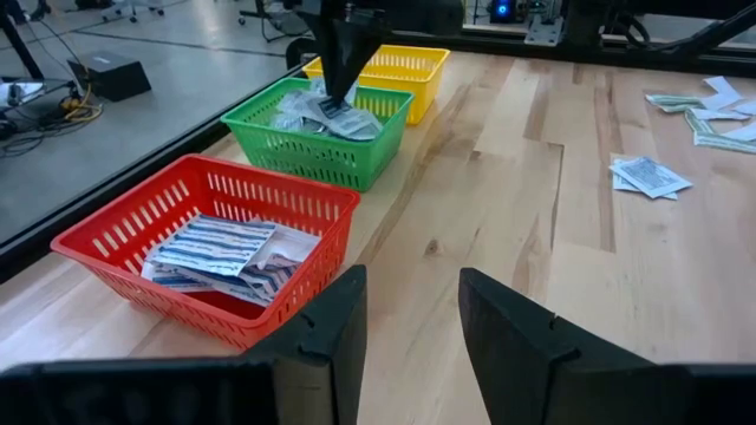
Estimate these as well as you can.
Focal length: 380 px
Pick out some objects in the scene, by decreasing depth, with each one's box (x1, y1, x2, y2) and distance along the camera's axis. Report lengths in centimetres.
1. black box: [69, 51, 151, 102]; 265.8 cm
2. green plastic basket: [221, 78, 413, 191]; 32.2 cm
3. red plastic basket: [52, 155, 359, 348]; 24.9 cm

